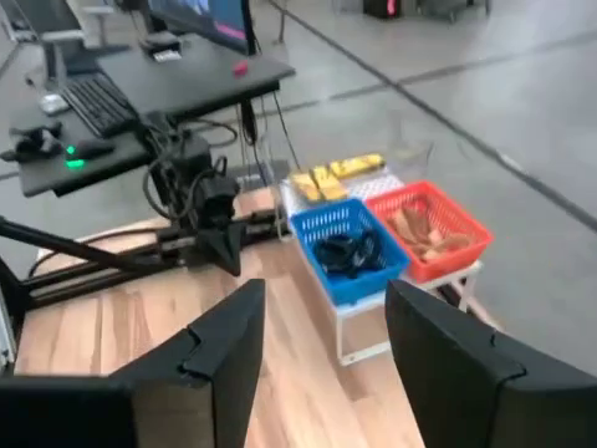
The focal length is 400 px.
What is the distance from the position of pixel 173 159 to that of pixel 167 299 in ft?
0.927

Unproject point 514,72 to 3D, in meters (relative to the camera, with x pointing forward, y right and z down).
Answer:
(3.536, 1.871, -1.312)

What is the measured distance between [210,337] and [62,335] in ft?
2.533

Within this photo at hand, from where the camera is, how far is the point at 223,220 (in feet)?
2.009

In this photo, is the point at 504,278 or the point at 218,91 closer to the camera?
the point at 218,91

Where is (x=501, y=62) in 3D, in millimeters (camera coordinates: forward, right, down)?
(3718, 1854, -1470)

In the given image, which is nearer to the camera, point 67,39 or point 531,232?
point 531,232

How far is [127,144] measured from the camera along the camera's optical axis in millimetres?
1076

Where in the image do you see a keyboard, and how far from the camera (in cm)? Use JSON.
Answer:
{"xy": [103, 102], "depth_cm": 124.4}

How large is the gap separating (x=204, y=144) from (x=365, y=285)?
315mm

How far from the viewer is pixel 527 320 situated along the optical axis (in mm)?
1663

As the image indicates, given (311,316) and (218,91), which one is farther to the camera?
(218,91)

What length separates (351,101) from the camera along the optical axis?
10.954 ft

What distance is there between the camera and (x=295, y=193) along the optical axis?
0.729 meters

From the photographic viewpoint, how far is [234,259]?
1.912 ft

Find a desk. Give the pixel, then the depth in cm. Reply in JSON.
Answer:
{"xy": [175, 81], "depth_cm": 120.2}

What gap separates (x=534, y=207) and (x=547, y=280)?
54.1 centimetres

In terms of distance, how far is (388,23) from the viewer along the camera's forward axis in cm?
488.7

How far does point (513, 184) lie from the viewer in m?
2.354
